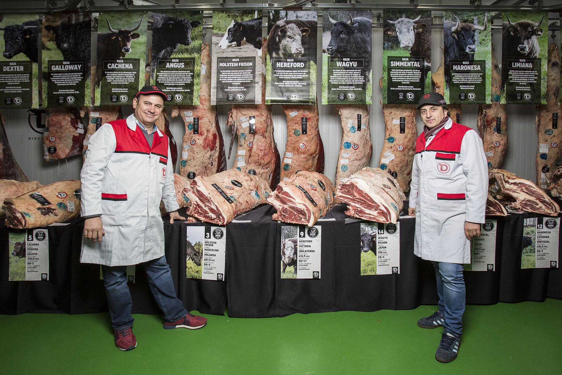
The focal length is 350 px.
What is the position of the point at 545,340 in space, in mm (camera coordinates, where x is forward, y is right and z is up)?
(2889, 2206, -1277)

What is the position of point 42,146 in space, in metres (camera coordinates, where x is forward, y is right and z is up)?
(5.09, -3.51, 0.59)

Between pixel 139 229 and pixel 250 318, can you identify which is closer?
pixel 139 229

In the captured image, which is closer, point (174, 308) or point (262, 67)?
point (174, 308)

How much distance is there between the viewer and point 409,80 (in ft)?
14.0

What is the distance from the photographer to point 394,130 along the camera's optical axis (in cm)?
460

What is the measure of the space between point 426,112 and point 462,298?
4.87 ft

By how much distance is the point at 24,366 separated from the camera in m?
2.56

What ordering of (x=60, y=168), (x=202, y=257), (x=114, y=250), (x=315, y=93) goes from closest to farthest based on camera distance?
(x=114, y=250) < (x=202, y=257) < (x=315, y=93) < (x=60, y=168)

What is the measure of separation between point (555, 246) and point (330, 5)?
363cm

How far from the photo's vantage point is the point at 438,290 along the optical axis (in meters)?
3.03

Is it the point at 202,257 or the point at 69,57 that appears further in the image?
the point at 69,57

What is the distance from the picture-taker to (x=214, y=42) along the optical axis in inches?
168

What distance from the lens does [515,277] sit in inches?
137

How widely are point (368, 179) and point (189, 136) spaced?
2461 mm

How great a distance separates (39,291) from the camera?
329 centimetres

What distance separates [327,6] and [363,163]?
6.53ft

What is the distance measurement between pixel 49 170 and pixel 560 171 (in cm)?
679

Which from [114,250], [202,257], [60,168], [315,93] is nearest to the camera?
[114,250]

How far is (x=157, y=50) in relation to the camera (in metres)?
4.31

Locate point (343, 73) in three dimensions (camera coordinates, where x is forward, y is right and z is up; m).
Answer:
(4.24, 0.76, 1.39)

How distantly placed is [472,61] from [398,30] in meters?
0.99

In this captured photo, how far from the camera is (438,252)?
2.71 metres
